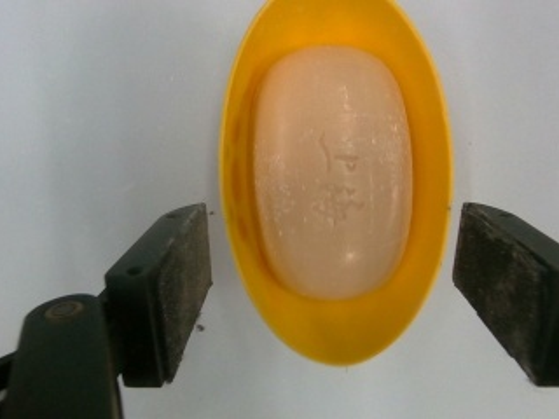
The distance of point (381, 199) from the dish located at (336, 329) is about 63 millimetres.
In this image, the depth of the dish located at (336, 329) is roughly 154 millimetres.
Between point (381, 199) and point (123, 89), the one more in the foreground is point (381, 199).
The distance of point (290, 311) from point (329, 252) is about 35 millimetres.
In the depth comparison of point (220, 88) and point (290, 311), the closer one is point (290, 311).
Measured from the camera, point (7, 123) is 175 millimetres away.
